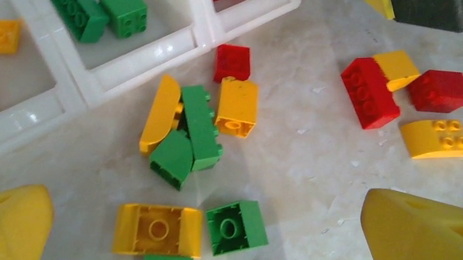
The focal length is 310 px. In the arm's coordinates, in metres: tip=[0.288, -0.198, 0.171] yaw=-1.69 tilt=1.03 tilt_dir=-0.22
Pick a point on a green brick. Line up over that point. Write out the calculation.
Green brick: at (235, 225)
Where the gripper would land: (173, 248)
Error right in the picture ≈ 0.042 m
Error up in the picture ≈ 0.015 m
Picture right, in the arm's axes = (cos(yaw), sin(yaw)) = (cos(-1.69), sin(-1.69)) = (-0.119, -0.993)
Picture up, in the arm's axes = (-sin(yaw), cos(yaw)) = (0.993, -0.119)
Move = error right × picture right + error up × picture up = 0.042 × (-0.119, -0.993) + 0.015 × (0.993, -0.119) = (0.010, -0.043) m
Goal = tip + move = (0.288, -0.198) + (0.010, -0.043) = (0.298, -0.241) m
Length of the move = √(0.010² + (-0.043)²) = 0.044 m
Lined up before the move (within 0.02 m)? 0.044 ≥ 0.02, so no
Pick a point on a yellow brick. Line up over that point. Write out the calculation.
Yellow brick: at (155, 231)
Where the gripper would land: (173, 248)
Error right in the picture ≈ -0.012 m
Error up in the picture ≈ 0.012 m
Picture right, in the arm's axes = (cos(yaw), sin(yaw)) = (cos(-1.69), sin(-1.69)) = (-0.119, -0.993)
Picture up, in the arm's axes = (-sin(yaw), cos(yaw)) = (0.993, -0.119)
Move = error right × picture right + error up × picture up = -0.012 × (-0.119, -0.993) + 0.012 × (0.993, -0.119) = (0.013, 0.010) m
Goal = tip + move = (0.288, -0.198) + (0.013, 0.010) = (0.301, -0.188) m
Length of the move = √(0.013² + 0.010²) = 0.016 m
Lined up before the move (within 0.02 m)? 0.016 < 0.02, so yes
